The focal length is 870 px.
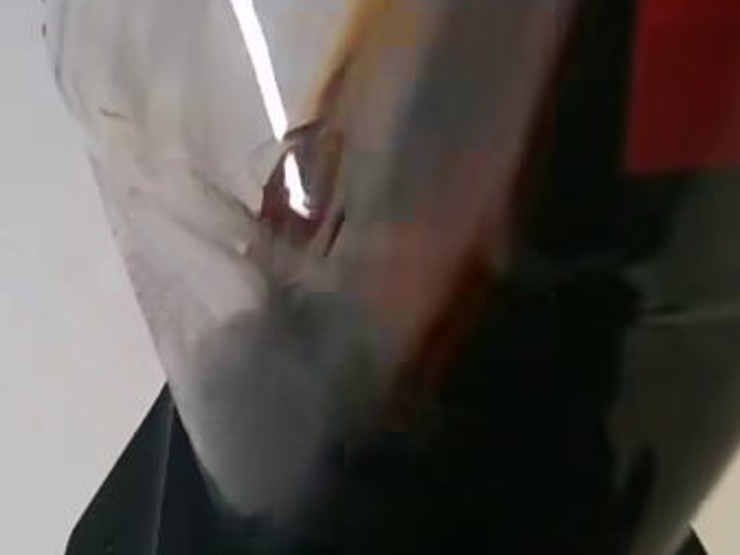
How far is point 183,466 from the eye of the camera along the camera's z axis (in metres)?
0.065

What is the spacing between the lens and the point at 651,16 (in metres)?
0.096

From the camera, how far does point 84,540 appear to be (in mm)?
68

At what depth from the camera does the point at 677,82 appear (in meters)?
0.099

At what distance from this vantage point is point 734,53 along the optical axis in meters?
0.119

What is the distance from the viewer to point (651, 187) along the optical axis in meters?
0.110

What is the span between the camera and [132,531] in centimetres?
6.5

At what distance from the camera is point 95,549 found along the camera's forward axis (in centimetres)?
6.6
